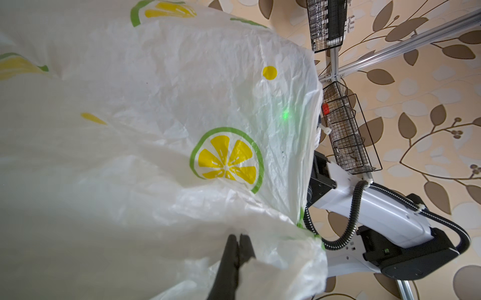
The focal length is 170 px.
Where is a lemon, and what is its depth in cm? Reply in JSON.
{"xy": [226, 155], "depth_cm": 15.3}
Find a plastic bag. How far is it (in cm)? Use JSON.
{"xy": [161, 101], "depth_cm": 15.5}
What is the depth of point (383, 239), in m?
0.30
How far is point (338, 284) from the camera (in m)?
0.68
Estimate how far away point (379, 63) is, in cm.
80.3
